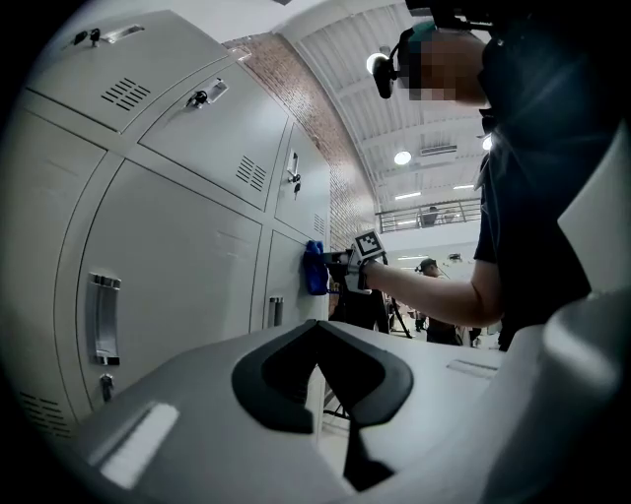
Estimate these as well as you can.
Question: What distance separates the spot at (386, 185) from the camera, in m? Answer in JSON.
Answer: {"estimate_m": 5.12}

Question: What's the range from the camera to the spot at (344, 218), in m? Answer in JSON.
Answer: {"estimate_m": 2.32}

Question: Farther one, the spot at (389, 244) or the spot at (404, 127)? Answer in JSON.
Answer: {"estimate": "spot at (389, 244)"}

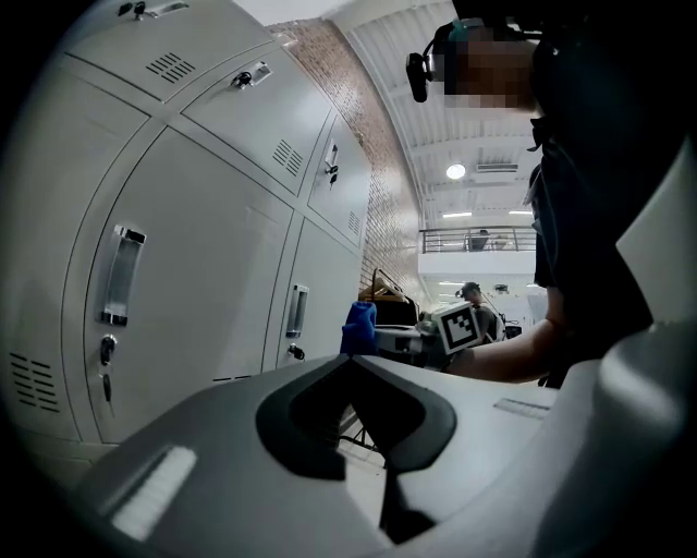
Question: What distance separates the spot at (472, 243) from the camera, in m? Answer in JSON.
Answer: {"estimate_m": 4.89}

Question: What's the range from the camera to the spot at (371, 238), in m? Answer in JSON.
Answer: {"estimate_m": 1.93}

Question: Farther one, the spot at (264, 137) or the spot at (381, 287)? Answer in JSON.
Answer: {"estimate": "spot at (381, 287)"}

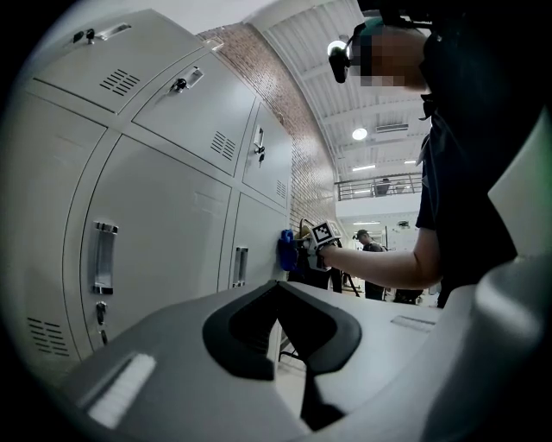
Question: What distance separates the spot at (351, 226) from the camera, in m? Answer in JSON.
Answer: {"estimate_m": 5.30}

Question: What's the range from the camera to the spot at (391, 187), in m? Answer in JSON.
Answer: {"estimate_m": 4.55}

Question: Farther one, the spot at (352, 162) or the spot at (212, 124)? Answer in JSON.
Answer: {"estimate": "spot at (352, 162)"}

